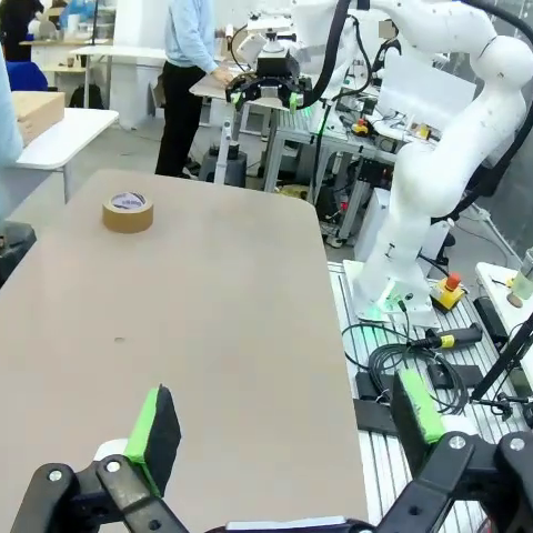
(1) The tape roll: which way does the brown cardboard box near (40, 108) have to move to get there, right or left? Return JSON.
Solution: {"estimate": "right"}
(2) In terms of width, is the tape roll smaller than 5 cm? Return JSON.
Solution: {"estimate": false}
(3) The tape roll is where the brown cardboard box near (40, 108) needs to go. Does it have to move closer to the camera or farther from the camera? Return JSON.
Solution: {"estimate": "closer"}
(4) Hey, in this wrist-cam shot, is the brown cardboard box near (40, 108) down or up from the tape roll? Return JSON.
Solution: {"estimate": "up"}
